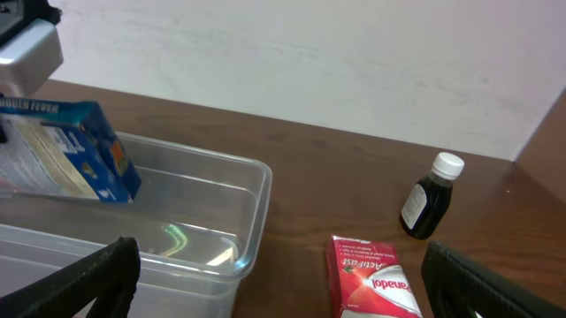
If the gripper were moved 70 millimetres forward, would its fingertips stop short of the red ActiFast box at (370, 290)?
yes
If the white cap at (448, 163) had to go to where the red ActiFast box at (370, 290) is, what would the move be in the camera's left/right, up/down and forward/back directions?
115 millimetres left, 108 millimetres down, 80 millimetres back
